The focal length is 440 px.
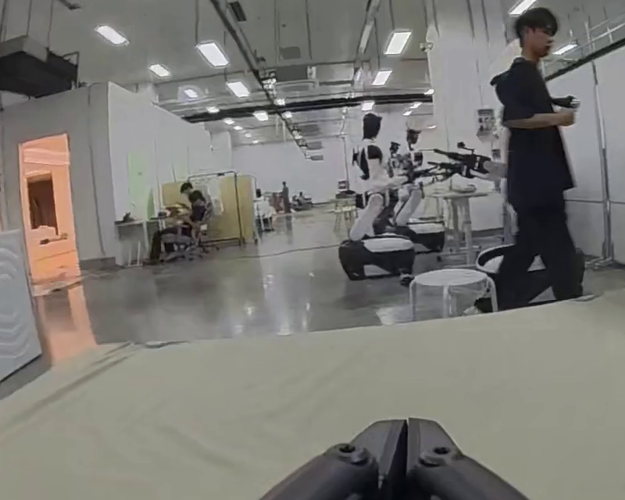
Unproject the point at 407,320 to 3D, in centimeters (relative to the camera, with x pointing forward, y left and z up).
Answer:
(283.6, -61.2, -46.8)

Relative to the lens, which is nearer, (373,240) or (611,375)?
(611,375)

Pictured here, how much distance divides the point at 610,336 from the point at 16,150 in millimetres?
8865

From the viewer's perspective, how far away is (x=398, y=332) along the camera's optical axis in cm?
113.2

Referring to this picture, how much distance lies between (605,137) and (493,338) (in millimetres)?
3070

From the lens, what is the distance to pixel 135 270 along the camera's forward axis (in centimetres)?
676.7

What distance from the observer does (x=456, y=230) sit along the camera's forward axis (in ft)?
15.97

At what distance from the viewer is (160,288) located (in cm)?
526.5

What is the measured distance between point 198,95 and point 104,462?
8754mm

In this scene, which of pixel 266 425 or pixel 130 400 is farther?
pixel 130 400

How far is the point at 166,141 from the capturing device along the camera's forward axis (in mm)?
8204

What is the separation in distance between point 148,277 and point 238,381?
5.59 m

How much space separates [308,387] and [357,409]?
0.15 meters

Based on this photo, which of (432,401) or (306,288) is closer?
(432,401)

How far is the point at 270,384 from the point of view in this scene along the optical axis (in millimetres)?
885

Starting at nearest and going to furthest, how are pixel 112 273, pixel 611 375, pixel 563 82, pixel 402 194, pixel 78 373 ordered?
1. pixel 611 375
2. pixel 78 373
3. pixel 563 82
4. pixel 402 194
5. pixel 112 273

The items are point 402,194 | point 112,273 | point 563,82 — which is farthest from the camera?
point 112,273

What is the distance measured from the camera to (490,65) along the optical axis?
19.300ft

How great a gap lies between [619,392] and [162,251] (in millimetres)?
7376

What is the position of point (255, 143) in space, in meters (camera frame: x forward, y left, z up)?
(8.321, 1.132, 2.009)

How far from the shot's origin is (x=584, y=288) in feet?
8.94

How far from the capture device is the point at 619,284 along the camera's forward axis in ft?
8.73

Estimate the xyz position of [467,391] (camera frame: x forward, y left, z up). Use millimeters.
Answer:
(728, -267, -255)
